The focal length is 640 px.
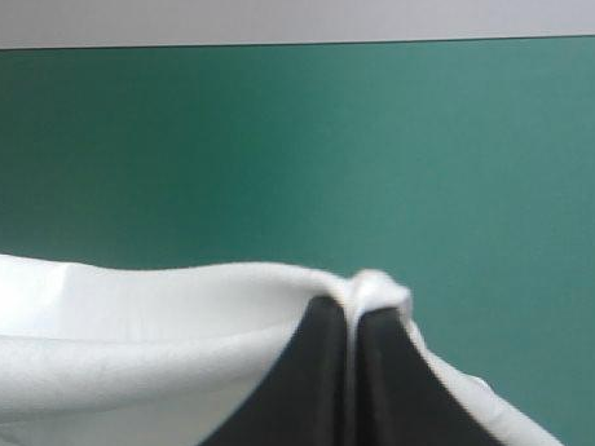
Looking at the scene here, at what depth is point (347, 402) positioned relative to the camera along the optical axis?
0.365ft

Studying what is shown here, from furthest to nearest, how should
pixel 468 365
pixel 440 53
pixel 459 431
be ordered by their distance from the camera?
1. pixel 440 53
2. pixel 468 365
3. pixel 459 431

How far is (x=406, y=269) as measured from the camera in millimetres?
524

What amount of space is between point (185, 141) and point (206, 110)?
39 millimetres

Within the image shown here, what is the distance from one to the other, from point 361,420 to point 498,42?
57.9 cm

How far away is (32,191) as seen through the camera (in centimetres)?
63.7

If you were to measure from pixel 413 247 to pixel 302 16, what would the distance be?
30.2 centimetres

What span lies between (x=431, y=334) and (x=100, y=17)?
522 millimetres

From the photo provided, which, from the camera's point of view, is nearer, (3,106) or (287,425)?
(287,425)

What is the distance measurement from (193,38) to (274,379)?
2.156 feet

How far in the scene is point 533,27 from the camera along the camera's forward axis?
61.3 centimetres

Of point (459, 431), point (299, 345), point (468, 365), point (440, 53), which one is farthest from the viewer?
point (440, 53)

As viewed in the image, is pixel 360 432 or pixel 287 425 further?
pixel 360 432

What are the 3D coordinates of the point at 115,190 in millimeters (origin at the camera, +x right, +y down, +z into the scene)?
(-171, -31, 618)

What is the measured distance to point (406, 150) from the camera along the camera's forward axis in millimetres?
574

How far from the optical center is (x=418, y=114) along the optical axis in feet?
1.931

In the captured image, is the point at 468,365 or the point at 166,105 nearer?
the point at 468,365

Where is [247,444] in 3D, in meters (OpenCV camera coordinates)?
(-0.005, 0.025, 0.075)

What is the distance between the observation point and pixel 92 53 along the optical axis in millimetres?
709

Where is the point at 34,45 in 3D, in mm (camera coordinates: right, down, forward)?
(-298, -202, 741)

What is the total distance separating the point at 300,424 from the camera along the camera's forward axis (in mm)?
78

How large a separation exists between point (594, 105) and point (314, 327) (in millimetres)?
535

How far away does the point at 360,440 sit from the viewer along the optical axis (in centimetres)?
10.4
